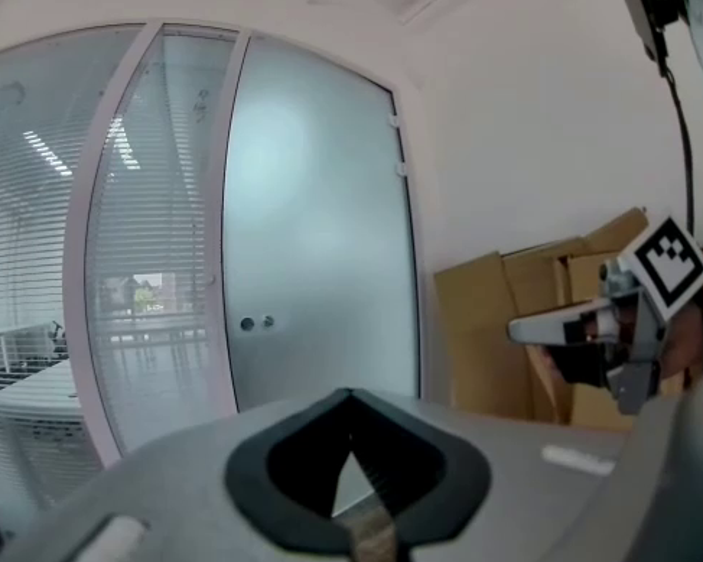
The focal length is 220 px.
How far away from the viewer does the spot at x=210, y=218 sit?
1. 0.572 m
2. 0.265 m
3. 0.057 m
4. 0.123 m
1
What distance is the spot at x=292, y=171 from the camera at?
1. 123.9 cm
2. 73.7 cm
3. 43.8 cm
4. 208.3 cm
2
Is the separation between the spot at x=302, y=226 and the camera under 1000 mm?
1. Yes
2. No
1
